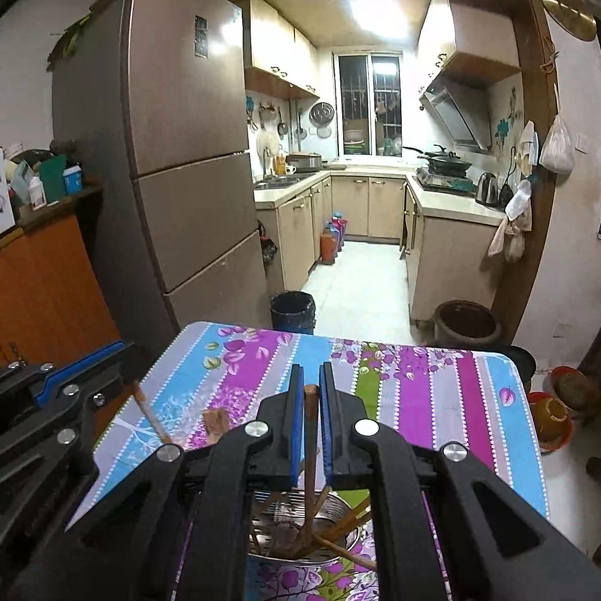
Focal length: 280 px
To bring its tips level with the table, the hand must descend twelve inches.
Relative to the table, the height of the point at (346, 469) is thirteen inches.
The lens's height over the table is sixteen inches.
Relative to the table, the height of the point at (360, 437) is thirteen inches.
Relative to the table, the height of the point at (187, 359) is zero inches.
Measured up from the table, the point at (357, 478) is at thirteen inches.
